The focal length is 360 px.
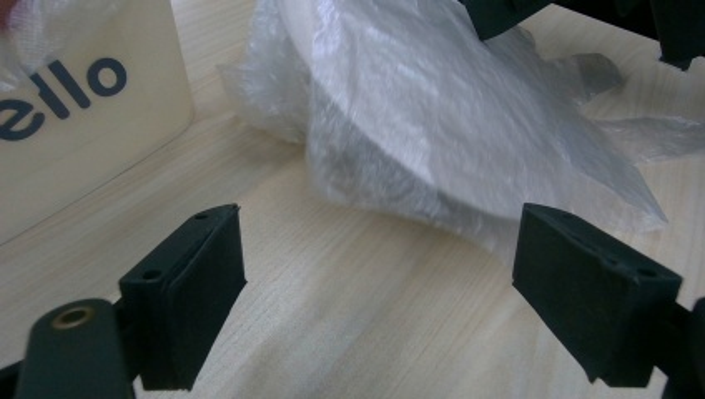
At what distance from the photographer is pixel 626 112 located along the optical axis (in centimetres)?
24.9

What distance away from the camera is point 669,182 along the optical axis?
0.209m

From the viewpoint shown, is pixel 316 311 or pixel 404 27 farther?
pixel 404 27

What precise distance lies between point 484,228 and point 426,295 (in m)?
0.039

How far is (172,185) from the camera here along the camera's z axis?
0.548 feet

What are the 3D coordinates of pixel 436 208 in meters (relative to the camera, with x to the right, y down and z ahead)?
(0.036, 0.004, 0.152)

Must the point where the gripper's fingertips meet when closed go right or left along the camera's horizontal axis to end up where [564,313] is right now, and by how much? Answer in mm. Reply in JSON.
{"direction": "right", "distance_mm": 35}

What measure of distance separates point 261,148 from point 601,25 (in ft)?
1.131

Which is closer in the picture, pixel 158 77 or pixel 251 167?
pixel 158 77

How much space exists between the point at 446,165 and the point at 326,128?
5.2cm

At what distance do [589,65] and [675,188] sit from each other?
0.357ft

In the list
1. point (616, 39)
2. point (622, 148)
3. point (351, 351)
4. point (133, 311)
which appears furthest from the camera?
point (616, 39)

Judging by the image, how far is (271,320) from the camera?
0.135 meters

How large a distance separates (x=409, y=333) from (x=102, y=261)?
0.124m

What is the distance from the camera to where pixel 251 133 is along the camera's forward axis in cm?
19.5

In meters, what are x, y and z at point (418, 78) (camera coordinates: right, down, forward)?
(0.029, -0.051, 0.153)

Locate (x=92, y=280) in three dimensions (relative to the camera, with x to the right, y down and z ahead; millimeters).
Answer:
(-99, 31, 137)

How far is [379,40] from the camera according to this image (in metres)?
0.151

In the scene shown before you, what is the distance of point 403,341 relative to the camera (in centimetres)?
13.5

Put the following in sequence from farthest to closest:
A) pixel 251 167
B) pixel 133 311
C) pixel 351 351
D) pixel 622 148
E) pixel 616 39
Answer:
1. pixel 616 39
2. pixel 622 148
3. pixel 251 167
4. pixel 351 351
5. pixel 133 311

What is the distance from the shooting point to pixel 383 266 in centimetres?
15.5

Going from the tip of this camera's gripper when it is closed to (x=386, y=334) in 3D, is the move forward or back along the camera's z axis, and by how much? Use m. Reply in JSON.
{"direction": "forward", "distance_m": 0.024}

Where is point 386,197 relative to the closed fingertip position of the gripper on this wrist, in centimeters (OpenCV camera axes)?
(0.4, -0.7, 4.1)

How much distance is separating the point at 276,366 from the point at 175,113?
0.412 ft

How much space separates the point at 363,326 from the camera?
0.451ft

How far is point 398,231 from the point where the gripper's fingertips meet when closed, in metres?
0.056
